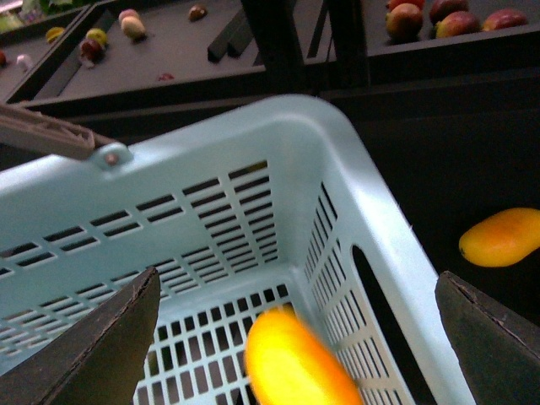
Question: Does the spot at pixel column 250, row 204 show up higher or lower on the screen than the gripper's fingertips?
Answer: higher

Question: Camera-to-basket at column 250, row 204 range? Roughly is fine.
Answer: roughly 24 cm

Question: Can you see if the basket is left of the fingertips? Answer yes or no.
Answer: yes

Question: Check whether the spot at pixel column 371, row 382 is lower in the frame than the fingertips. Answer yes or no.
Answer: yes

